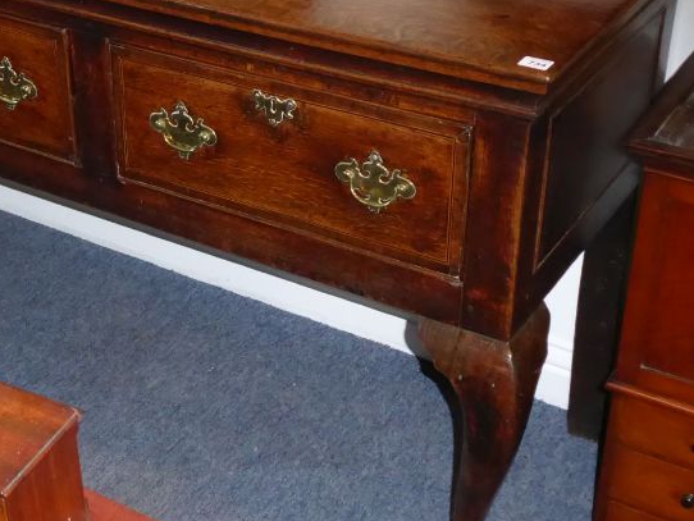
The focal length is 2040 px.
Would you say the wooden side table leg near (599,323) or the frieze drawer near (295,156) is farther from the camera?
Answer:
It's the wooden side table leg.
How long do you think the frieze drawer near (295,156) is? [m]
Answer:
Looks like 0.481 m.
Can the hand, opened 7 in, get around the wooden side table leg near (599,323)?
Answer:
Yes
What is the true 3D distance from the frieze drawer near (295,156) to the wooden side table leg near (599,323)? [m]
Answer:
It's about 0.778 m.
